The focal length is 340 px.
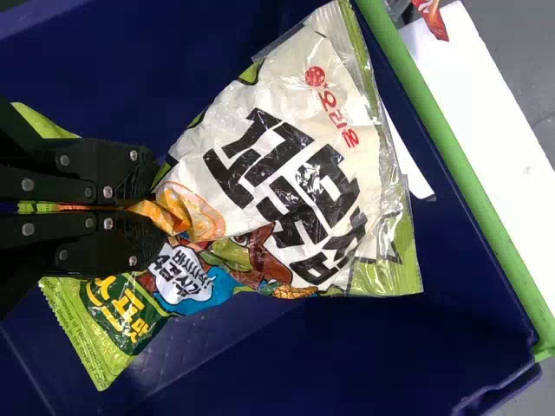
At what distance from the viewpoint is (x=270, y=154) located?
14.5 centimetres

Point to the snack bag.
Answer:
[295,173]

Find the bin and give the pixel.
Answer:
(400, 347)
